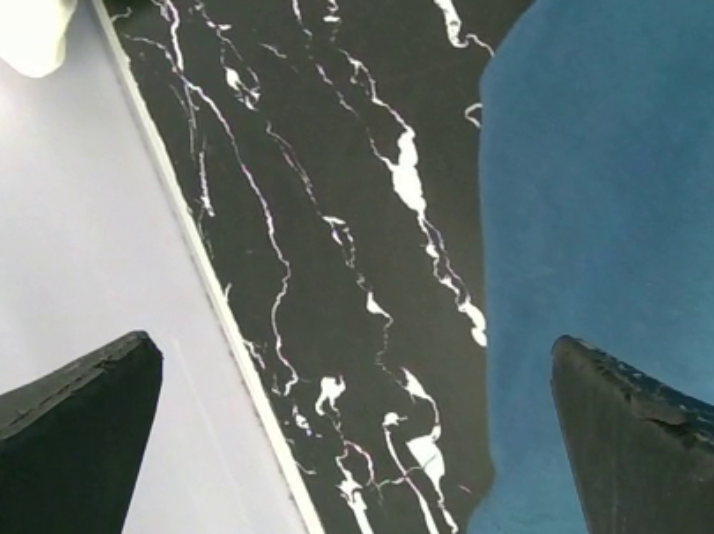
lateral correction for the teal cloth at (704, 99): Right 0.088 m.
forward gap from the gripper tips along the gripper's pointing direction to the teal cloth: 0.063 m.
